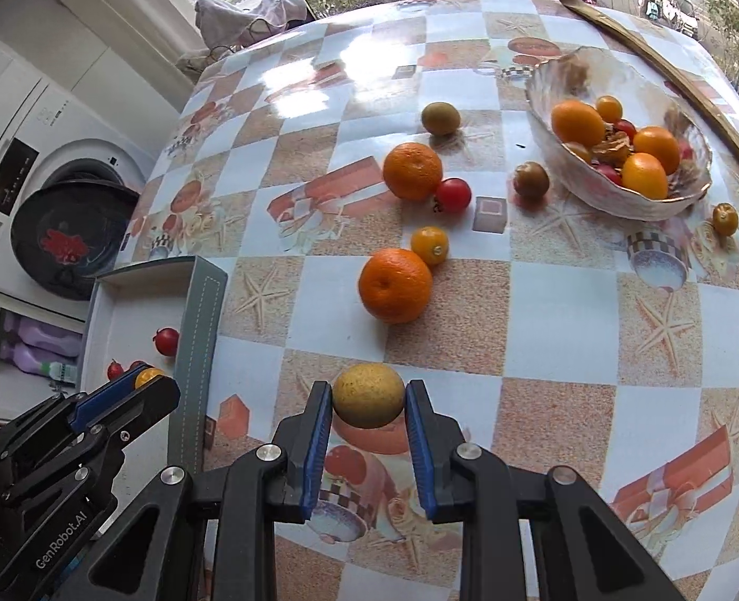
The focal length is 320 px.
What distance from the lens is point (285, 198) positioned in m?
0.24

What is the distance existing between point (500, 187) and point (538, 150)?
4.3cm

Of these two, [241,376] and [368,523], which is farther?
[241,376]

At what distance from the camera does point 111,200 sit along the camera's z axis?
47.1 cm

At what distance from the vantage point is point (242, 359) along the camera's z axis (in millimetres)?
209

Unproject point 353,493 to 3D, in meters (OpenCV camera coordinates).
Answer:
(-0.009, 0.108, 0.158)

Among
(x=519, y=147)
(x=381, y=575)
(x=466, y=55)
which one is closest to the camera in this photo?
(x=381, y=575)

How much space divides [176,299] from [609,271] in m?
0.32

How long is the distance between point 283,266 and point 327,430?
14.4cm

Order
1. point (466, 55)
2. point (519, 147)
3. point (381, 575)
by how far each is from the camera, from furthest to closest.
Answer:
point (466, 55) → point (519, 147) → point (381, 575)

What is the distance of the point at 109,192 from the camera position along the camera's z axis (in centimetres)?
45.2

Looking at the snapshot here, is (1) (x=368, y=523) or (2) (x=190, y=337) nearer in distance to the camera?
(1) (x=368, y=523)

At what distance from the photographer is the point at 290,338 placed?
0.658 ft

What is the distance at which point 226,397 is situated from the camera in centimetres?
20.6

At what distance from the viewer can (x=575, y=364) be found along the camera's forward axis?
0.14 m

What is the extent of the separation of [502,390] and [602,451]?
67 mm

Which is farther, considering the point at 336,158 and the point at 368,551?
the point at 336,158

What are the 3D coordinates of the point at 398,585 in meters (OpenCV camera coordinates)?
(0.017, 0.163, 0.131)

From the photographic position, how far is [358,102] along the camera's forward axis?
0.25 meters

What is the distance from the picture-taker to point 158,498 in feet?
0.17

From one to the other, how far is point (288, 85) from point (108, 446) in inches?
14.48

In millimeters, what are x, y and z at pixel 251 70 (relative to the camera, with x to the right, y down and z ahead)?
(-165, -327, 350)

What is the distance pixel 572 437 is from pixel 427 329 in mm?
99
